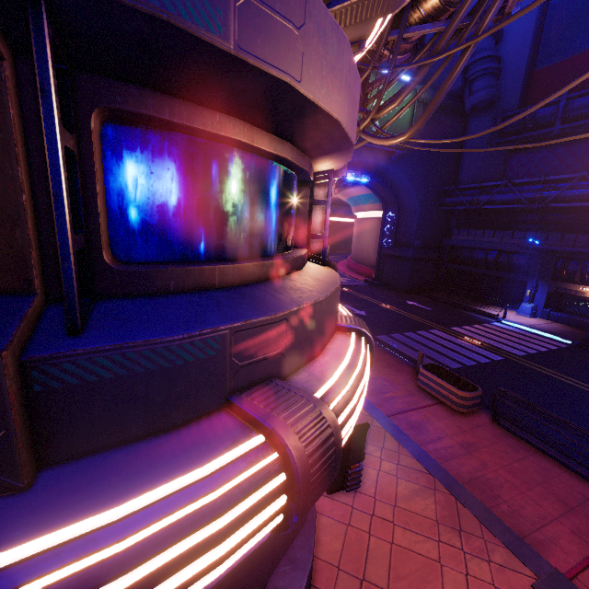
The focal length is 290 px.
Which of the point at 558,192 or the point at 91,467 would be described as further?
the point at 558,192

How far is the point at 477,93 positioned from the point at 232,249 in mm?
31653

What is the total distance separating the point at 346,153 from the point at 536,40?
123 ft

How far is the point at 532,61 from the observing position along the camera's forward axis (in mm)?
26859

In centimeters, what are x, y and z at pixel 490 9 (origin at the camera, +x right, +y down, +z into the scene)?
(360, -521, 539)

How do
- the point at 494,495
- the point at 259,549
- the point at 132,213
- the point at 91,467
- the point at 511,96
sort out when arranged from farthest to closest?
the point at 511,96 → the point at 494,495 → the point at 259,549 → the point at 132,213 → the point at 91,467

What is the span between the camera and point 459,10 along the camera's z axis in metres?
5.72

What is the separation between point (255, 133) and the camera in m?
2.57

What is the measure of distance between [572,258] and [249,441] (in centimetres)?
2945

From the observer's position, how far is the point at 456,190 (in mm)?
28203

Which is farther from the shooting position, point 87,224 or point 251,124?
point 251,124

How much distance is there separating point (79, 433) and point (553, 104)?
36.8 meters

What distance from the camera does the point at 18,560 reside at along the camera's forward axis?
1201mm

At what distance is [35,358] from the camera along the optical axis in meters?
1.50

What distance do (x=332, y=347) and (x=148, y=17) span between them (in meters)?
3.09

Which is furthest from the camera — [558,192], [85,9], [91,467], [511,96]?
[511,96]

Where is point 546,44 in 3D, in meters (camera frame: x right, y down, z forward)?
(22.29, -22.13, 26.08)

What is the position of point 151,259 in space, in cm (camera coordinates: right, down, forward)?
(-117, -29, 240)

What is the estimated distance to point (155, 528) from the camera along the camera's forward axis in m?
1.38

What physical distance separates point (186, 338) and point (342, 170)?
166 inches

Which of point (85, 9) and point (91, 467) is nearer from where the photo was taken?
point (85, 9)

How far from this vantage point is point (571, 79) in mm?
24422

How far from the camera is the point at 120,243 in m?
2.26
